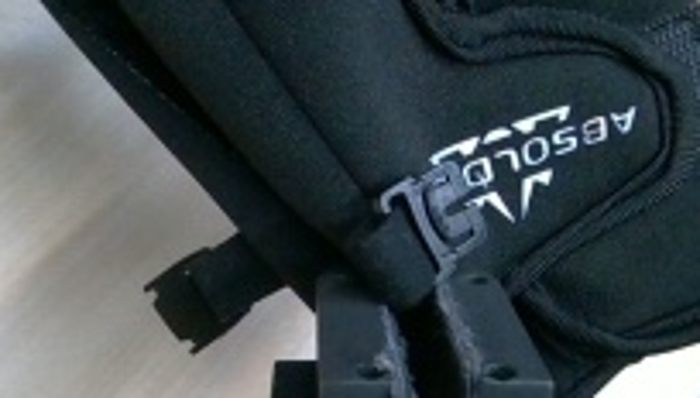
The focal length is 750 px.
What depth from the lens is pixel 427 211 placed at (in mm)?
96

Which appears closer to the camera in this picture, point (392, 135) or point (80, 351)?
point (392, 135)

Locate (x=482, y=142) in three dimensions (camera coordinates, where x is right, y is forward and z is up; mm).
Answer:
(18, 103, 8)

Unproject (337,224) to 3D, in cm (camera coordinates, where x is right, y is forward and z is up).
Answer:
(-0.2, 9.2, -0.3)

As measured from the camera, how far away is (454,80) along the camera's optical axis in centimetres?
10.1

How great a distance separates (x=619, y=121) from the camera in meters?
0.113

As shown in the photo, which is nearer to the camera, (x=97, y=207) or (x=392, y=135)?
(x=392, y=135)

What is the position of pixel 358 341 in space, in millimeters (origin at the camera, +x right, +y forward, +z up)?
(1, 85, -17)

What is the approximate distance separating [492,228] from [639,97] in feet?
0.103

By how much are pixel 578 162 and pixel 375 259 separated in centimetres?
3.8

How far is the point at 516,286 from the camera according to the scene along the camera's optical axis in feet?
0.349

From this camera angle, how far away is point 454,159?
101 mm

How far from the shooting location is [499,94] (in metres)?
0.104

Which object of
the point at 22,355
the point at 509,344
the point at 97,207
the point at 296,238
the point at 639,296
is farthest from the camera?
the point at 97,207

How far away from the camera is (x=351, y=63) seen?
93mm

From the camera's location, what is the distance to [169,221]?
7.92 inches

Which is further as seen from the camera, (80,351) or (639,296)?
(80,351)

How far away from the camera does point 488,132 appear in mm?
104

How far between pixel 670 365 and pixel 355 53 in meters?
0.215

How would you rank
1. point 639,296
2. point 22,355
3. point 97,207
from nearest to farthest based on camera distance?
1. point 639,296
2. point 22,355
3. point 97,207

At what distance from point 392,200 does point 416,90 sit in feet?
0.049

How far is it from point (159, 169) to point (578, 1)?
0.428 ft

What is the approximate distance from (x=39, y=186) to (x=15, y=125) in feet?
0.060
